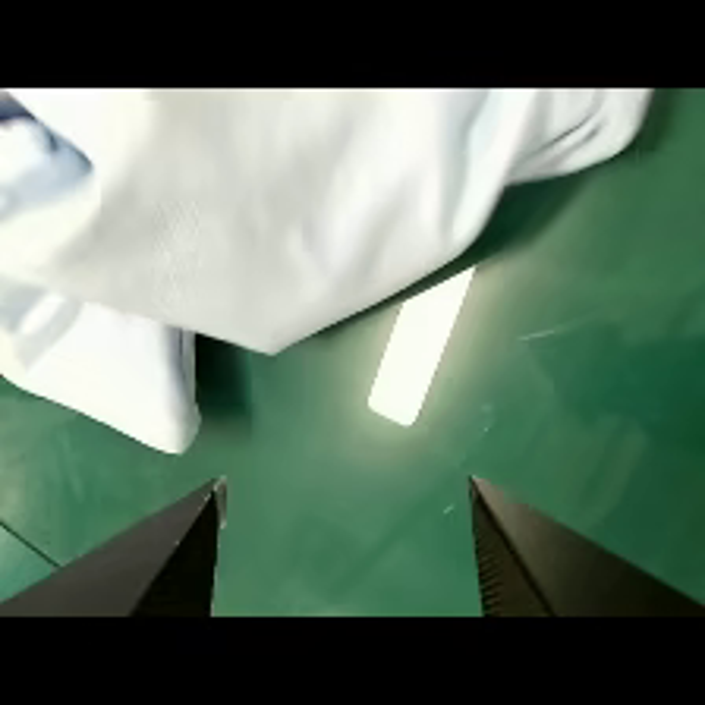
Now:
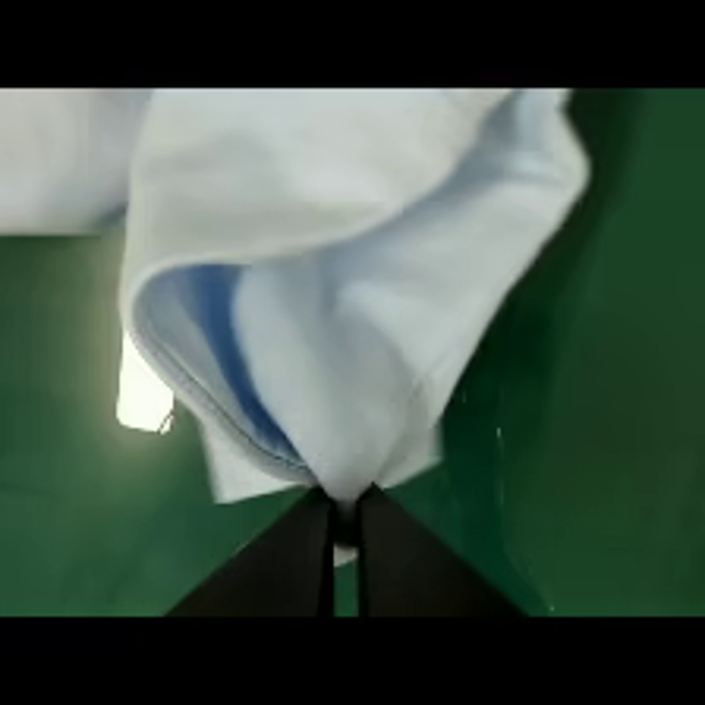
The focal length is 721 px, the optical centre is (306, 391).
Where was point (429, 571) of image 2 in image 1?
on the gripper
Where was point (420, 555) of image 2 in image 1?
on the gripper
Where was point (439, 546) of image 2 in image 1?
on the gripper
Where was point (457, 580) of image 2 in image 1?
on the gripper
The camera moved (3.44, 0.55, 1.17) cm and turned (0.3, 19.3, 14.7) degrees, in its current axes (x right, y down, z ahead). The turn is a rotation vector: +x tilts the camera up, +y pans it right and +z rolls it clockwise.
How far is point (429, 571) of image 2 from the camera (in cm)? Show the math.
Same point in image 1: it moves with the camera, so can't triangulate
Depth ≈ 12.0 cm
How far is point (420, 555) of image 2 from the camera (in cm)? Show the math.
Same point in image 1: it moves with the camera, so can't triangulate
Depth ≈ 12.7 cm
